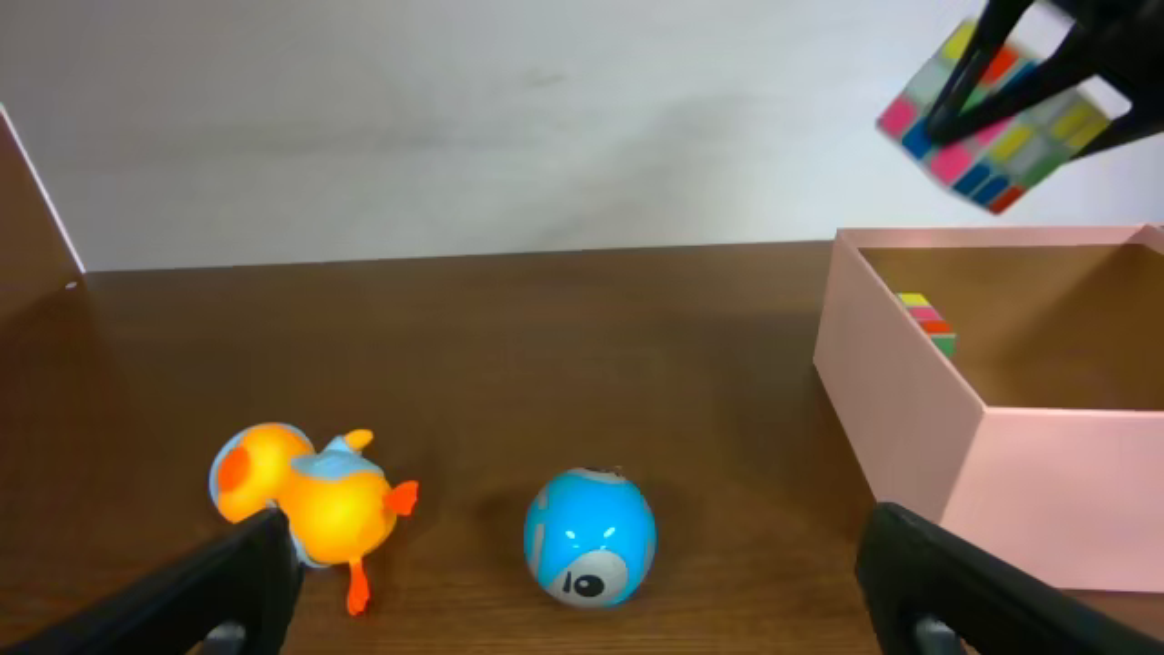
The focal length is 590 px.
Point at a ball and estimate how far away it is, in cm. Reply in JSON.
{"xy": [588, 517], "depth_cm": 24.4}
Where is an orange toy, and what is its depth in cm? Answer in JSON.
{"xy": [333, 493], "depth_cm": 27.1}
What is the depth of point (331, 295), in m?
0.557
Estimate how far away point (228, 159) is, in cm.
57.2
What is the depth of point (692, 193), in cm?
59.3
